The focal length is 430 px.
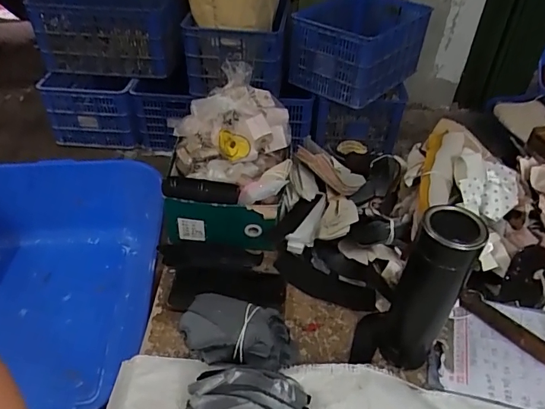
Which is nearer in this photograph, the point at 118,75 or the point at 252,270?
the point at 252,270

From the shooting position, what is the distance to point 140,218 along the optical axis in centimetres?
98.1

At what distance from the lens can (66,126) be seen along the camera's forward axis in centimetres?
199.5

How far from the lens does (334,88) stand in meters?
2.13

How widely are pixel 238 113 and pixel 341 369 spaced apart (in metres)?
0.43

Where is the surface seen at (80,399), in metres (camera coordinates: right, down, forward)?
(-0.340, 0.345, 0.766)

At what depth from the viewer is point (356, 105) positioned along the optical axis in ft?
6.78

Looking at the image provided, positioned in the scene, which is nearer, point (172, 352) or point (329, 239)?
point (172, 352)

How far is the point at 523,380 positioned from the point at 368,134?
1.86 m

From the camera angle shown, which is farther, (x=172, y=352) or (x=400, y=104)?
(x=400, y=104)

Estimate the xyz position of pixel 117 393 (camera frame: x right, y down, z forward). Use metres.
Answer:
(-0.183, 0.224, 0.512)

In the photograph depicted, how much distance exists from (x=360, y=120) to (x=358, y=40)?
39.7cm

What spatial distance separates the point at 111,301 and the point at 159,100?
4.000 ft

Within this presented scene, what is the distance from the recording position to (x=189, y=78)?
5.901 ft

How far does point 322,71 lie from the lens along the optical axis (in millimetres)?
2104

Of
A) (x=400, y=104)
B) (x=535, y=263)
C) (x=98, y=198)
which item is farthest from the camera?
(x=400, y=104)

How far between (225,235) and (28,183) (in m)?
0.59

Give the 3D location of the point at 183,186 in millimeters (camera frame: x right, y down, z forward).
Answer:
(-132, -26, 643)

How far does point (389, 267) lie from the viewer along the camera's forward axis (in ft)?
2.14

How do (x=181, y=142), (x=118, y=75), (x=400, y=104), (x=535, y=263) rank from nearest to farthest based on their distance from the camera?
(x=535, y=263) < (x=181, y=142) < (x=118, y=75) < (x=400, y=104)

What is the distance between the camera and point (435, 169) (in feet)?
2.13

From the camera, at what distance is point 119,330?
0.84 metres

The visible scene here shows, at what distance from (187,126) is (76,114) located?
1.45 m
